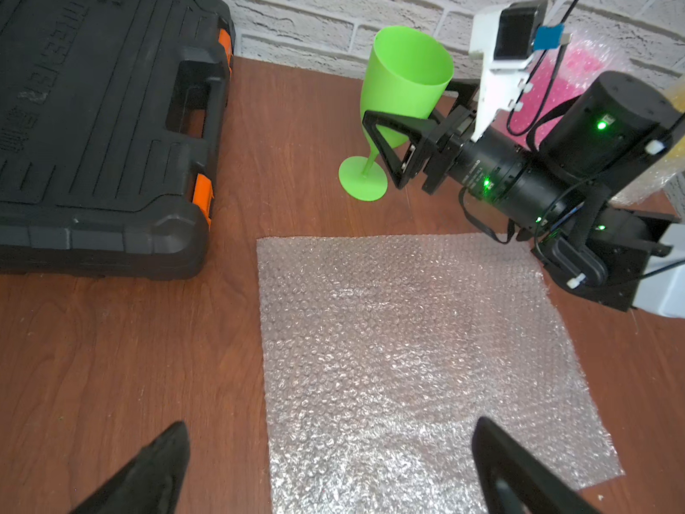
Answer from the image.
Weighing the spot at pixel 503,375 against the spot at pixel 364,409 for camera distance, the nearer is the spot at pixel 364,409.
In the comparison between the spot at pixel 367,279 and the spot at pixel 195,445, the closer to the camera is the spot at pixel 195,445.
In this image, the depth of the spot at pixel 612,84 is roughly 21.8 centimeters.
